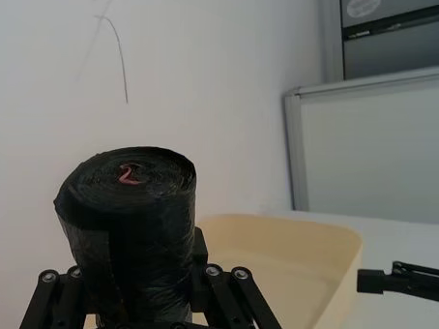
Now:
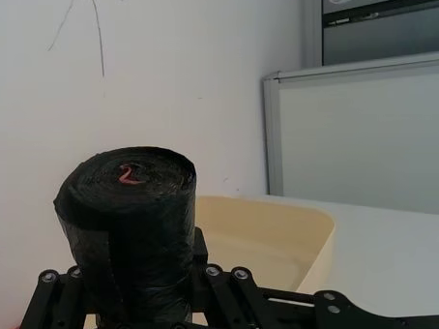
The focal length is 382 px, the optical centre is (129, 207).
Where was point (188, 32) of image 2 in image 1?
[207, 55]
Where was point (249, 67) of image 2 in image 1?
[269, 84]
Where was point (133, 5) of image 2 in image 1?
[154, 33]
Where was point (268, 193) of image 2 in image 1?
[293, 209]
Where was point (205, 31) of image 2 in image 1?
[224, 52]
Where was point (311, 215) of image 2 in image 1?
[338, 232]
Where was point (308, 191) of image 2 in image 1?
[334, 205]
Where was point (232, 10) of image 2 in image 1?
[250, 30]
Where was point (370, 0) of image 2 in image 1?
[391, 12]
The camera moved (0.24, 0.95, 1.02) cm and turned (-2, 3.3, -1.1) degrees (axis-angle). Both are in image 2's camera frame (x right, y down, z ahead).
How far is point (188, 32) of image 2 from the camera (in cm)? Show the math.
Match in image 1: (207, 55)
Lens distortion: small
Without the rotation = (207, 55) rotated by (2, -3.3, 1.1) degrees = (188, 42)
Shift in y = 42 - 32 = 10 px
Pixels from centre = 42 - 207 = -165 px
Depth = (focal length * move down - pixels from centre * move ahead) / shift = (382 * 0.95 - (-165) * 1.02) / 10 = (362.9 - (-168.3)) / 10 = 531.2 / 10 = 53.1 cm
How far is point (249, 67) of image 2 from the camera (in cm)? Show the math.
Match in image 1: (269, 84)
Lens distortion: small
Without the rotation = (269, 84) rotated by (2, -3.3, 1.1) degrees = (248, 74)
Shift in y = 74 - 67 = 7 px, too small to triangulate
Depth by eye: about 69.5 cm
